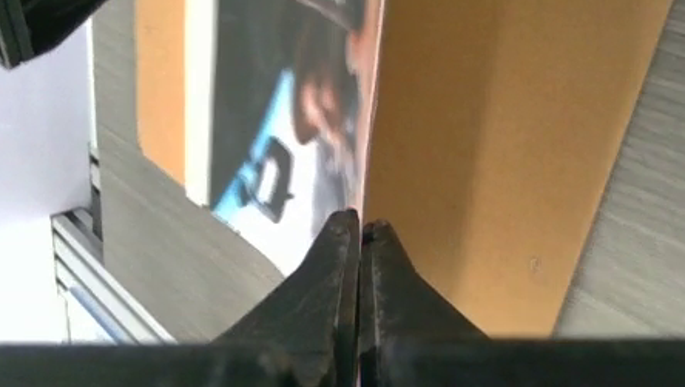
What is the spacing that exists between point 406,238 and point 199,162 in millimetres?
168

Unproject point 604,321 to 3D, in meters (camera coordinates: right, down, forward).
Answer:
(0.099, 0.048, 0.251)

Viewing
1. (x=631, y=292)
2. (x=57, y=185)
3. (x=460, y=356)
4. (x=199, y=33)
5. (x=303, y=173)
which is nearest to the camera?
(x=460, y=356)

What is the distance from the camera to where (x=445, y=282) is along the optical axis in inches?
11.75

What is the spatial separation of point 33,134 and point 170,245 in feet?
0.63

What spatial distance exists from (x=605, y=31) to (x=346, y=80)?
0.12 m

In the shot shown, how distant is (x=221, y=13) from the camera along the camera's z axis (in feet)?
1.18

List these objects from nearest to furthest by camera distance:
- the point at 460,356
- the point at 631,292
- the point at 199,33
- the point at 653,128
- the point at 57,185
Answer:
the point at 460,356, the point at 653,128, the point at 631,292, the point at 199,33, the point at 57,185

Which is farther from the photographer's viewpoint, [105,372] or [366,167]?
[366,167]

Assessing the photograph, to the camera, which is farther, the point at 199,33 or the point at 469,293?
the point at 199,33

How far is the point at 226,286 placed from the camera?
0.44m

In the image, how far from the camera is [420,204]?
292 millimetres

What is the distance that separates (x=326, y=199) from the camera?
1.119 feet

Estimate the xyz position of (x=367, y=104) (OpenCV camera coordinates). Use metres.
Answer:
(0.012, -0.040, 0.298)

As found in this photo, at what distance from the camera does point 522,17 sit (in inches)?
9.28

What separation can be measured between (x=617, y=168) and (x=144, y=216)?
0.36 metres

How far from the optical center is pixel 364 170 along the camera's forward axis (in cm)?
30.3

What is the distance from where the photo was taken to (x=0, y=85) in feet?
1.76

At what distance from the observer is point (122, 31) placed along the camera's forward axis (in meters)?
0.45

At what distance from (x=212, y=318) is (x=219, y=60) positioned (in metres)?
0.19

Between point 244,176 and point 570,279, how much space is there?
20.0 centimetres

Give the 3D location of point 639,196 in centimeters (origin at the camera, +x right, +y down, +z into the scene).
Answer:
(10.3, 0.1, 22.6)

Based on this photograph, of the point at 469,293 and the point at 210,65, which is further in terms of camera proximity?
the point at 210,65
